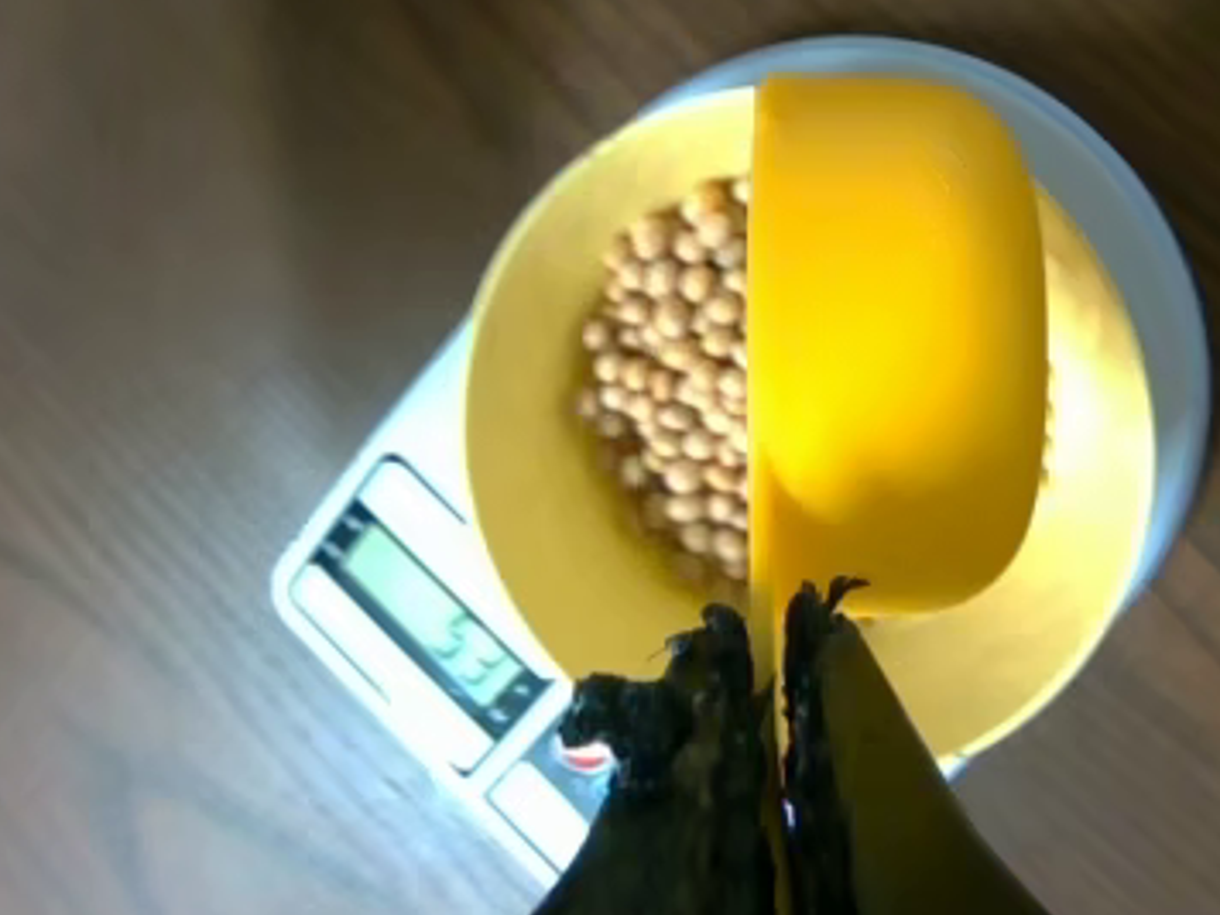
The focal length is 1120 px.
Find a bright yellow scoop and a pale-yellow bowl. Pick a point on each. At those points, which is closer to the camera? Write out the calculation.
Bright yellow scoop: at (896, 238), depth ≈ 11.2 cm
Pale-yellow bowl: at (978, 659), depth ≈ 19.6 cm
Comparison: 11.2 < 19.6
Closer: bright yellow scoop
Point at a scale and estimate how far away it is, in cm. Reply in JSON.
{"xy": [392, 604], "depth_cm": 27.8}
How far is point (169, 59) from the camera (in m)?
0.302
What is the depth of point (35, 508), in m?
0.320
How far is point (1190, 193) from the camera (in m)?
0.249
